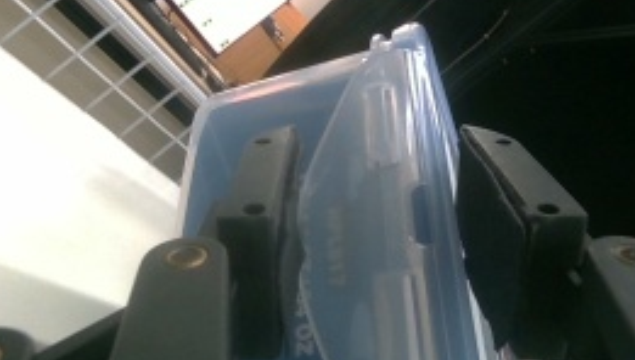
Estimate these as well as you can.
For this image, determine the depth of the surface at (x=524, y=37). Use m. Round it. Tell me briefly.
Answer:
The depth at the surface at (x=524, y=37) is 1.5m.
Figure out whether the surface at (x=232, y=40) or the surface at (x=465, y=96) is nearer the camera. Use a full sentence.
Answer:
Between the surface at (x=465, y=96) and the surface at (x=232, y=40), the lens is nearest to the surface at (x=465, y=96).
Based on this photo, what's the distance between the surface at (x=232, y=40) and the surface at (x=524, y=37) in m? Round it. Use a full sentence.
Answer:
The distance of the surface at (x=232, y=40) from the surface at (x=524, y=37) is about 1.0m.
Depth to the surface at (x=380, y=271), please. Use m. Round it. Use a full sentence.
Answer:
The estimated depth of the surface at (x=380, y=271) from the camera is 0.1m.
